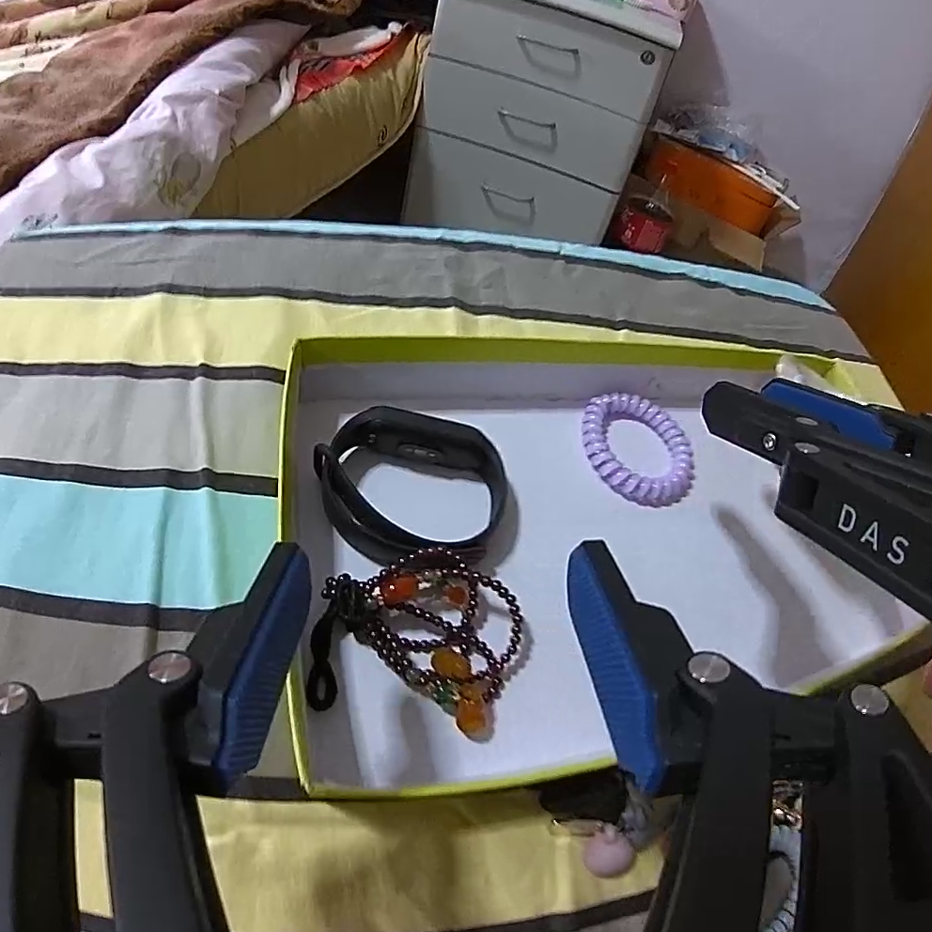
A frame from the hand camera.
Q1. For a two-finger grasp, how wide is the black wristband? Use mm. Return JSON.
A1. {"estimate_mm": 64}

